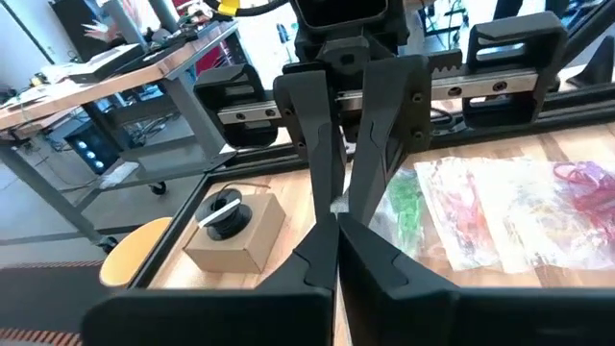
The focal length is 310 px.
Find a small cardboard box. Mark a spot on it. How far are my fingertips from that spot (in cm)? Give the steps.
Where the fingertips would meet: pixel (338, 230), depth ≈ 11.0 cm
Small cardboard box: pixel (235, 255), depth ≈ 40.0 cm
Ahead = object depth - fingertip depth = 40.0 - 11.0 = 29.0 cm
Right of the fingertips ≈ -10.5 cm
Down from the fingertips ≈ 8.3 cm
Straight-line distance = sqrt(ahead^2 + right^2 + down^2) = sqrt(29.0^2 + (-10.5)^2 + 8.3^2) = 31.9 cm
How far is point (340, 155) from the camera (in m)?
0.159
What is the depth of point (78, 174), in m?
3.357
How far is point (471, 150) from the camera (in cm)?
46.5
